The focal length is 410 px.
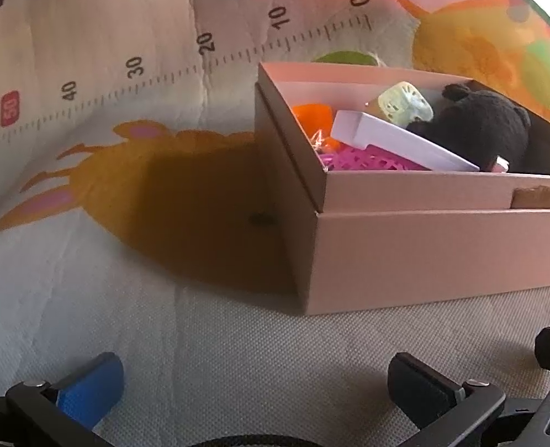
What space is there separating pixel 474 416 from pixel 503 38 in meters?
0.476

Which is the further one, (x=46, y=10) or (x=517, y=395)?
(x=46, y=10)

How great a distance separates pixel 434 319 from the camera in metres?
0.175

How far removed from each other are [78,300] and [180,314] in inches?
1.89

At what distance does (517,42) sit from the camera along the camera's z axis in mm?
395

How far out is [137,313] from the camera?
6.65 inches

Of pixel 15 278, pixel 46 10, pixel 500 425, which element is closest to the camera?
pixel 500 425

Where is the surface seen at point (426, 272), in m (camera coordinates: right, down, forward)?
(0.065, 0.020, 0.166)

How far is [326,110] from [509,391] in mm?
237

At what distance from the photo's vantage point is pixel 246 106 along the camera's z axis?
1.366 ft

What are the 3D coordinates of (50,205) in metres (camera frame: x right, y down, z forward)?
(-0.138, -0.013, 0.226)

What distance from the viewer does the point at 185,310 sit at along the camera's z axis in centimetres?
17.4

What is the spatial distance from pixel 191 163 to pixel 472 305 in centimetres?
20.4

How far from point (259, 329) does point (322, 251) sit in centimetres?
4.5

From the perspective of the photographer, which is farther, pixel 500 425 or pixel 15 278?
pixel 15 278

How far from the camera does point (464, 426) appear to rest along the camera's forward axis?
0.073 m

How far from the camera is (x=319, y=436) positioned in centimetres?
12.8

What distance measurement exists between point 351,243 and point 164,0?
1.584ft

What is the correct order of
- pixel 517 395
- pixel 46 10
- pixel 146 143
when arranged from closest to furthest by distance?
pixel 517 395 < pixel 146 143 < pixel 46 10

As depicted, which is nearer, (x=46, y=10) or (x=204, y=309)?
(x=204, y=309)

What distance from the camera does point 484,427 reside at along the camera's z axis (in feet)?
0.251

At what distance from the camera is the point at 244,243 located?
21.5 cm

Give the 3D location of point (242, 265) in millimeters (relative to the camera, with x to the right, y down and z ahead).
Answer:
(-16, 21, 201)
